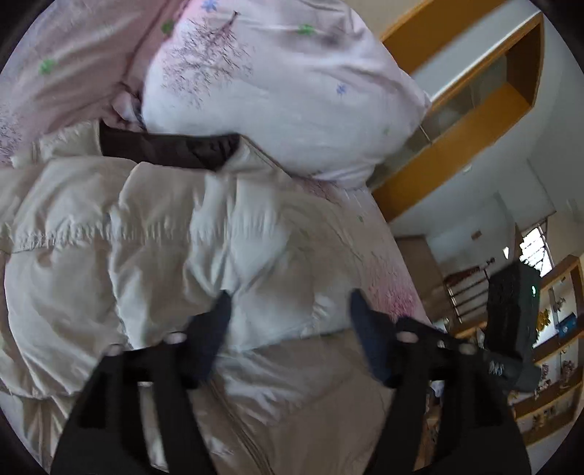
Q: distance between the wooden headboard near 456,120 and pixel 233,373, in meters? 1.865 meters
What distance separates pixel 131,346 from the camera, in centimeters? 12.3 centimeters
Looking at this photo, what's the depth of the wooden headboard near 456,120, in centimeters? 113.2 centimeters
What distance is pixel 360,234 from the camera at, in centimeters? 48.5 centimeters
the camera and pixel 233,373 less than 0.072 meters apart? nope
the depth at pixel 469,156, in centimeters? 111.2 centimeters
